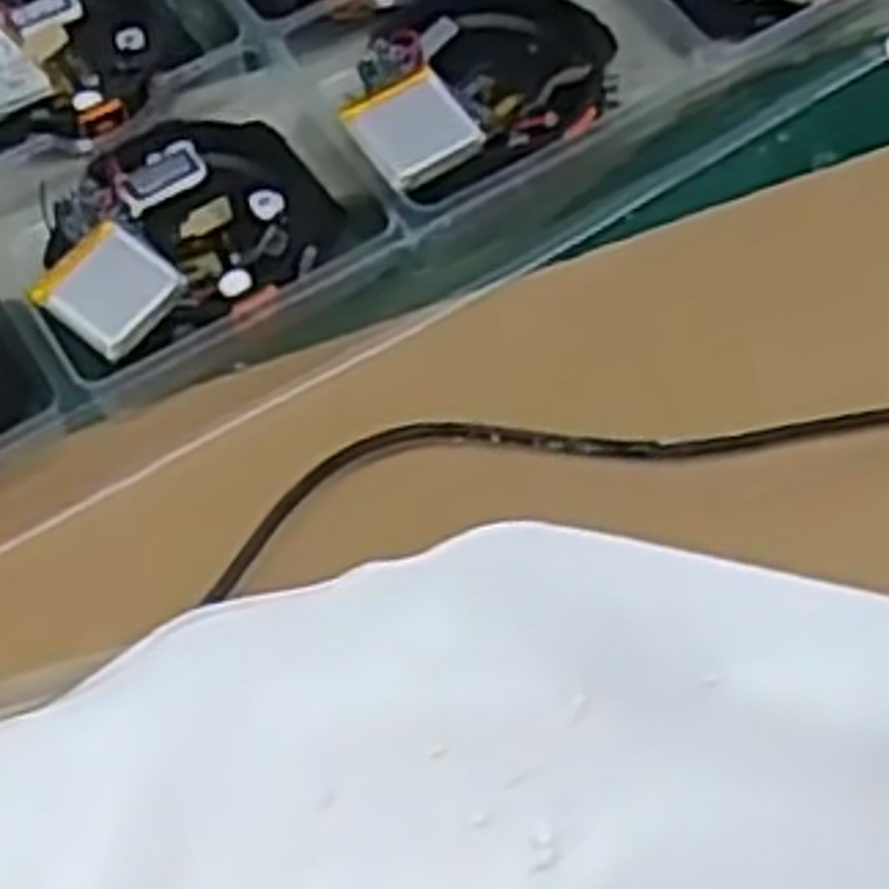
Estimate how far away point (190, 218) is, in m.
0.291
